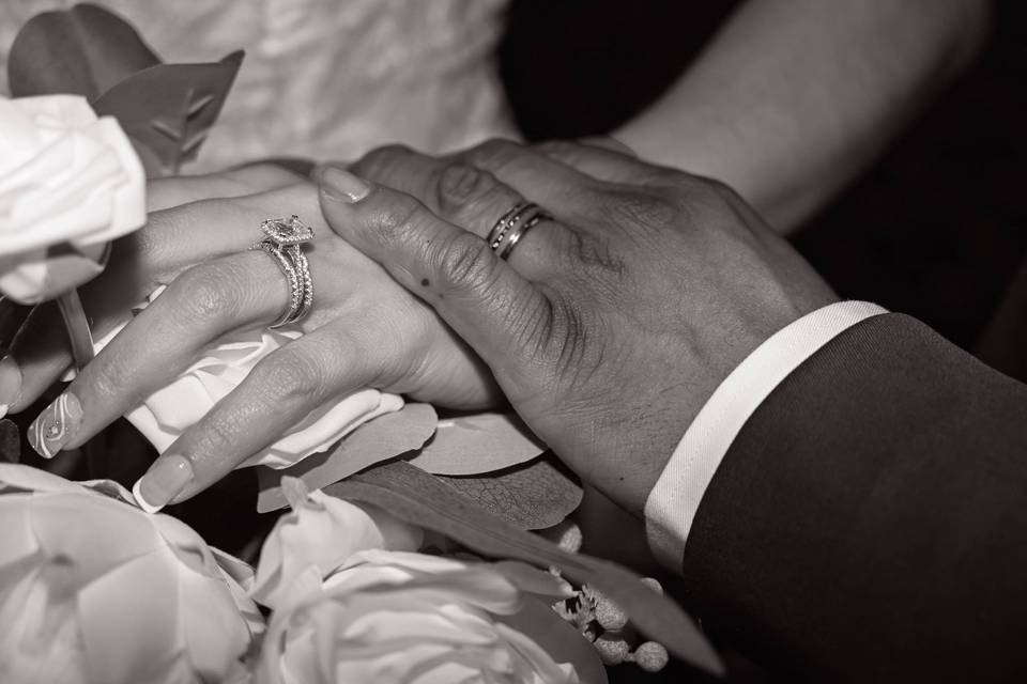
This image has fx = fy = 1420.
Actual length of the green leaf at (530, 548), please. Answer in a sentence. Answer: It's 84 millimetres long.
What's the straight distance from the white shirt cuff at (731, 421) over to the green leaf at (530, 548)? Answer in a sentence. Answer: That's roughly 89 millimetres.
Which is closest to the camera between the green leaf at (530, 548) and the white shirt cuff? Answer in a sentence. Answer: That would be the green leaf.
